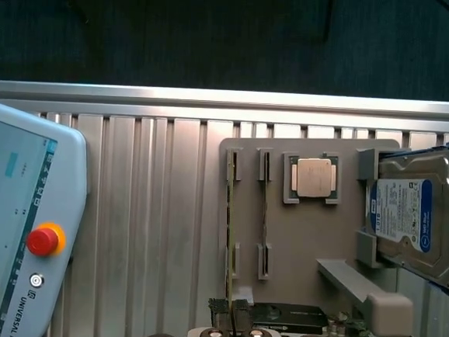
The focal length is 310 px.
[request] To have a horizontal scan of the image reach the hard drive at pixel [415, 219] only after the square silver processor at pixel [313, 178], should it begin at the left or right edge?
[reply] left
[request] In a frame centered on the hard drive with image x pointing right, is the x coordinate of the square silver processor positive or negative?
[reply] negative
